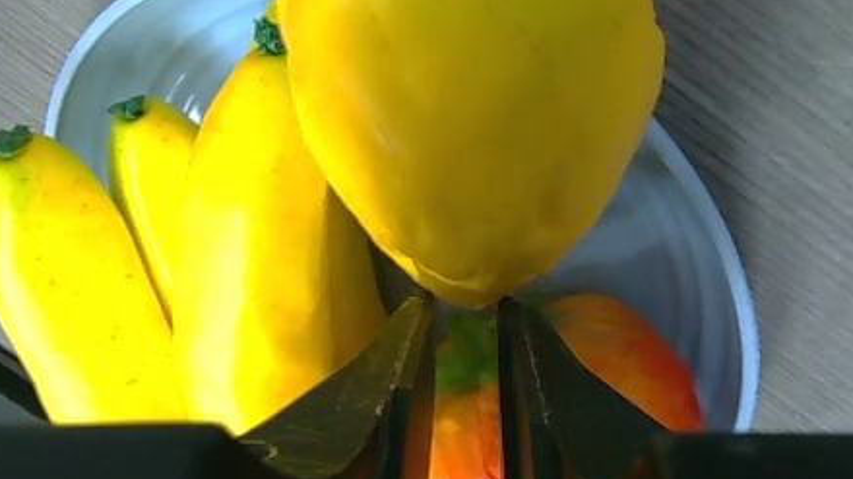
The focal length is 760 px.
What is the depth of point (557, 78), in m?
0.10
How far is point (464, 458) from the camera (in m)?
0.15
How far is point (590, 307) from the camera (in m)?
0.17
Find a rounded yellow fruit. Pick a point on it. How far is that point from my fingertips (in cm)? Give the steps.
Where the fingertips would meet: pixel (471, 317), depth: about 14.9 cm
Rounded yellow fruit: pixel (468, 12), depth: about 9.9 cm
Ahead = object depth - fingertip depth = 9.9 - 14.9 = -5.0 cm
Right of the fingertips: about 0.0 cm
Down from the fingertips: about -4.6 cm
Straight-line distance = sqrt(ahead^2 + right^2 + down^2) = sqrt((-5.0)^2 + 0.0^2 + (-4.6)^2) = 6.8 cm
